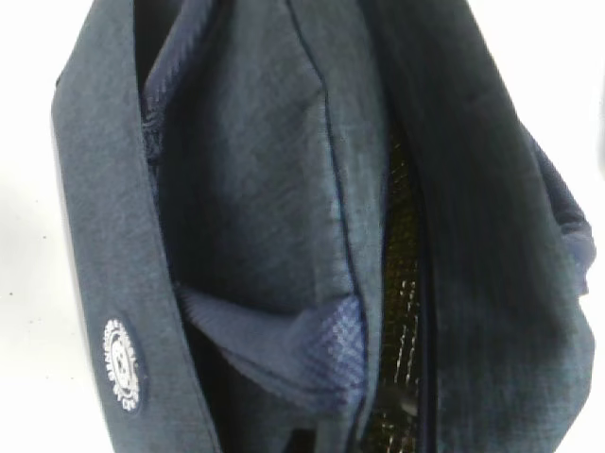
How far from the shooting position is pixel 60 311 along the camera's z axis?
0.26 metres

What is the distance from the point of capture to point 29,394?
0.24m

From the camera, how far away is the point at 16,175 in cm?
27.3

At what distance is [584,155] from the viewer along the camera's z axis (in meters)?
0.48

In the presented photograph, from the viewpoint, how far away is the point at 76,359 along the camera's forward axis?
25.6cm

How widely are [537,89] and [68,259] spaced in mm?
452

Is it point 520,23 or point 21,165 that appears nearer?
point 21,165

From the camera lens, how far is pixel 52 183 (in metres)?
0.28

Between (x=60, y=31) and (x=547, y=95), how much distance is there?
0.44 m

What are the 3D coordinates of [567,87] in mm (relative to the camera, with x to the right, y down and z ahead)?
(280, -131, 496)

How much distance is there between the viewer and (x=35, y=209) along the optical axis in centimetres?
27.2

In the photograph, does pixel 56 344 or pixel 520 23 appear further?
pixel 520 23

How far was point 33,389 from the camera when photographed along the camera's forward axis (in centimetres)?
24.5

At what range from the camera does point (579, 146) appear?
476 millimetres

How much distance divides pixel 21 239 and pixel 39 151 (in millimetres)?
54

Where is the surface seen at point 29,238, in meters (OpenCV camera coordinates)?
(-0.155, 0.015, 0.266)

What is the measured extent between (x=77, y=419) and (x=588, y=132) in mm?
517

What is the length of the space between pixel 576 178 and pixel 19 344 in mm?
482

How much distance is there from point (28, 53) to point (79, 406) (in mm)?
217

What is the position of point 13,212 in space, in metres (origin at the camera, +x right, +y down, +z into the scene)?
(-0.164, 0.001, 0.267)
